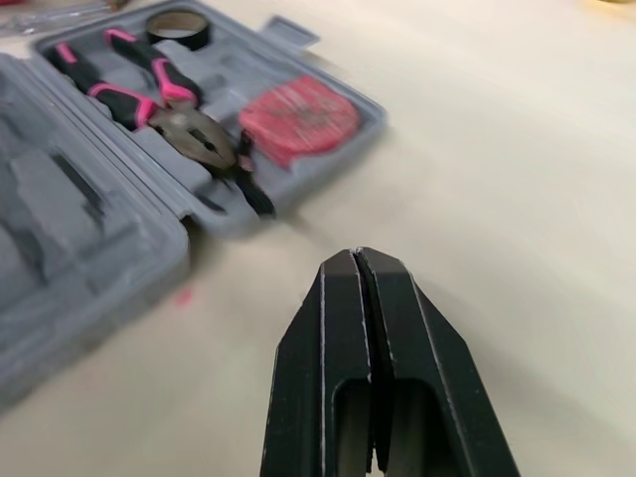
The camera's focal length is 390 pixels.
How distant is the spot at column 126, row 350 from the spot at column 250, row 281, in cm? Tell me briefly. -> Roughly 5.4 cm in a straight line.
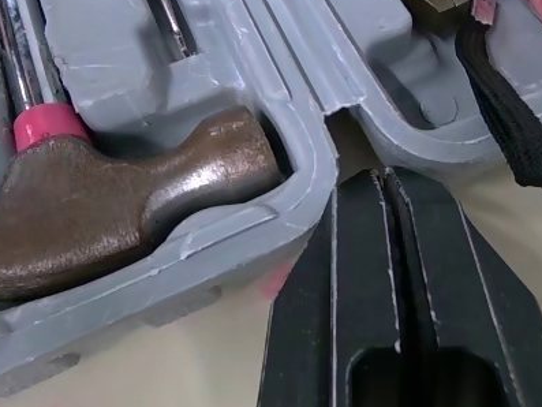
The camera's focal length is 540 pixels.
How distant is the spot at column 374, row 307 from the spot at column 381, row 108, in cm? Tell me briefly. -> Roughly 4.4 cm in a straight line.
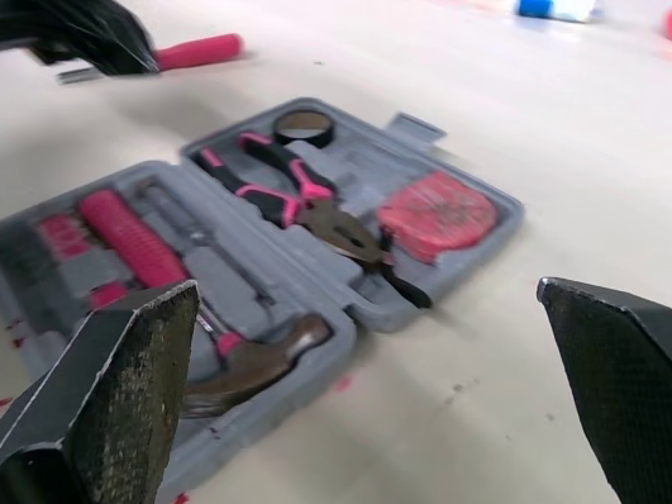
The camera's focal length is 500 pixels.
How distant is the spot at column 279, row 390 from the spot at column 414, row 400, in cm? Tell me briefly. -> Roughly 5.9 cm in a straight line.
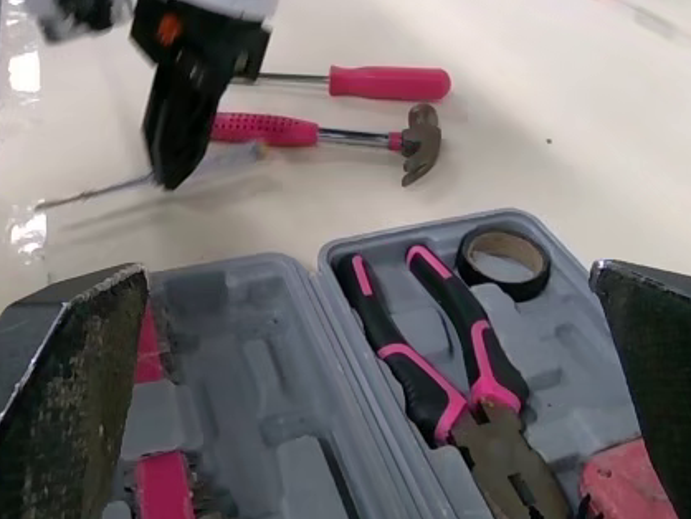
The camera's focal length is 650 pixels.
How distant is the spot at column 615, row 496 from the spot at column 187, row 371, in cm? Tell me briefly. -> Roughly 16.3 cm in a straight line.
